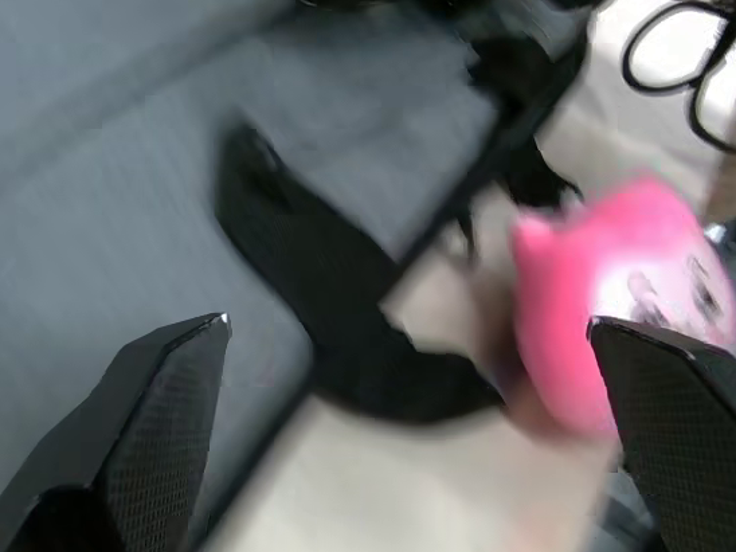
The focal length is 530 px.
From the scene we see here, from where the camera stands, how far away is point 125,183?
175mm

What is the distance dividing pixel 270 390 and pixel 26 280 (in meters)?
0.078

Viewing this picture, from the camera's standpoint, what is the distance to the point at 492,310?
20.7 cm

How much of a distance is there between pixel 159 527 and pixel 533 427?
14.6cm

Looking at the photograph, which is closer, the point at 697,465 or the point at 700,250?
the point at 697,465

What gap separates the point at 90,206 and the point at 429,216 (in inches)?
4.89

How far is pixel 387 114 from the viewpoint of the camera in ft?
0.762

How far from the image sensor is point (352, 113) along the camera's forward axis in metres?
0.225

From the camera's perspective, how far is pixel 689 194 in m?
0.282

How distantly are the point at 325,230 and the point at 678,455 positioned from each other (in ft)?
0.466

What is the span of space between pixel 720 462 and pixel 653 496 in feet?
0.060

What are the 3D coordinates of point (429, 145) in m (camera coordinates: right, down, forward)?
(0.027, -0.057, 0.235)

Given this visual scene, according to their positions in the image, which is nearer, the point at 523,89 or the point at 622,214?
the point at 622,214

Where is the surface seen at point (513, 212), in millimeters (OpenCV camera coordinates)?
(64, -28, 236)

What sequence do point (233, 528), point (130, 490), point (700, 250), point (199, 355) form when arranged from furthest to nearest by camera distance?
point (700, 250)
point (233, 528)
point (199, 355)
point (130, 490)

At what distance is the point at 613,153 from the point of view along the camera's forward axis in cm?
27.8

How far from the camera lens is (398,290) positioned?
0.198 m

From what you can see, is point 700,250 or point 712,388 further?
point 700,250

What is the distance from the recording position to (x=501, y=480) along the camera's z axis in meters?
0.174

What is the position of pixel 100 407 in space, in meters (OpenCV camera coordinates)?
(-0.033, 0.016, 0.065)

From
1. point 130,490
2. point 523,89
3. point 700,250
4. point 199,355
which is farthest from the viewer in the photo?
point 523,89

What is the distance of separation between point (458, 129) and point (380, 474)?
15.8 centimetres

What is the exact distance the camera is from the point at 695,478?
0.236 feet
